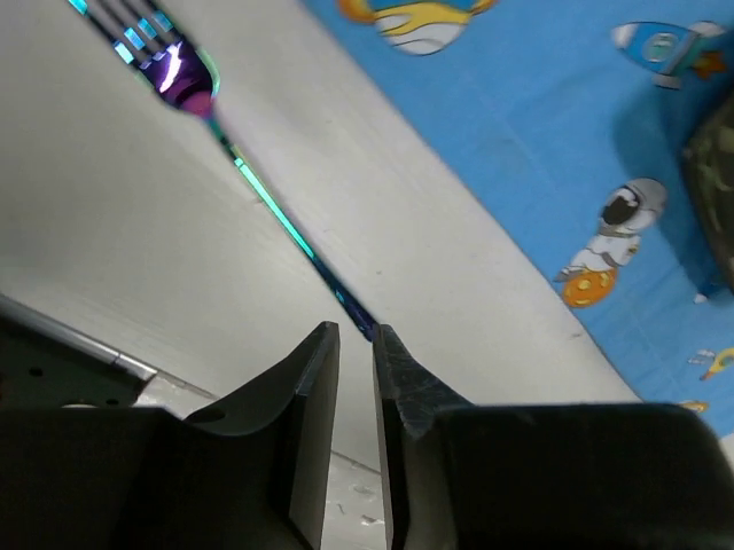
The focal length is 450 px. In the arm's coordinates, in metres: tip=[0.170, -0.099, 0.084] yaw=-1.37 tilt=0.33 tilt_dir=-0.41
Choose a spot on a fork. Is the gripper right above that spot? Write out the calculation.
Fork: pixel (247, 178)
Where the gripper would land: (325, 221)
Gap right in the image ≈ -0.032 m
Gap up in the image ≈ 0.024 m
Image right, in the arm's axes = (cos(yaw), sin(yaw)) = (cos(-1.37), sin(-1.37)) = (0.199, -0.980)
Image up, in the arm's axes = (-sin(yaw), cos(yaw)) = (0.980, 0.199)
Move = gap right × image right + gap up × image up = -0.032 × (0.199, -0.980) + 0.024 × (0.980, 0.199) = (0.017, 0.036) m
Target = tip + move = (0.170, -0.099) + (0.017, 0.036) = (0.187, -0.063) m
Length of the move = √(0.017² + 0.036²) = 0.040 m
Lined up (within 0.02 m)? 0.040 ≥ 0.02, so no
